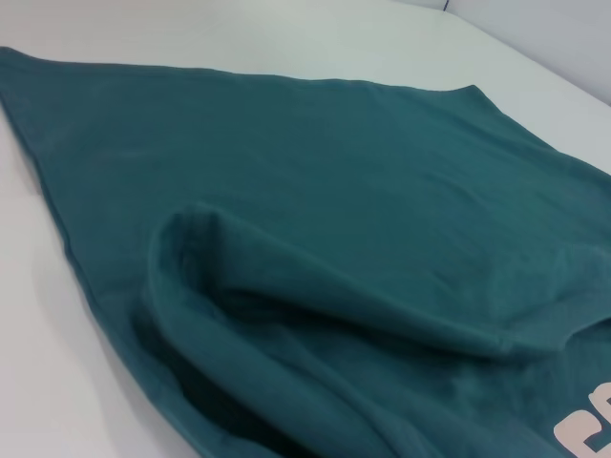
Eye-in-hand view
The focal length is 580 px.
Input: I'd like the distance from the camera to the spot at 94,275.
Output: 279 millimeters.
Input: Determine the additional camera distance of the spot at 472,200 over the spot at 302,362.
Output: The spot at 472,200 is farther by 201 millimeters.
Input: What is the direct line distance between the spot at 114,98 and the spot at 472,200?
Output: Around 289 millimeters, point to point.
